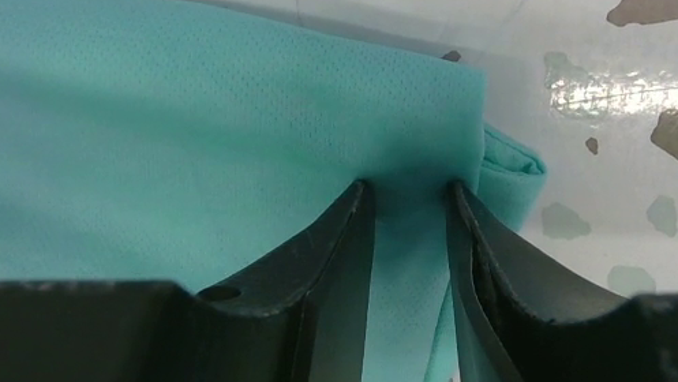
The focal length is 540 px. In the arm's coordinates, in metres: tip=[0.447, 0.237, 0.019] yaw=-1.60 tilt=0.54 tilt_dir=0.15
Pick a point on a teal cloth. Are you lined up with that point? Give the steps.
Teal cloth: pixel (154, 138)
Going straight down, the gripper lands at: (408, 194)
Gap right in the image ≈ -0.069 m
Gap up in the image ≈ 0.015 m
Image right, in the arm's axes = (cos(yaw), sin(yaw)) = (cos(-1.60), sin(-1.60)) = (-0.029, -1.000)
Image up, in the arm's axes = (-sin(yaw), cos(yaw)) = (1.000, -0.029)
Move = gap right · image right + gap up · image up = -0.069 · (-0.029, -1.000) + 0.015 · (1.000, -0.029) = (0.017, 0.069) m
New position = tip + move = (0.447, 0.237) + (0.017, 0.069) = (0.464, 0.306) m
Distance to move = √(0.017² + 0.069²) = 0.071 m
Lined up (within 0.02 m)? 0.071 ≥ 0.02, so no
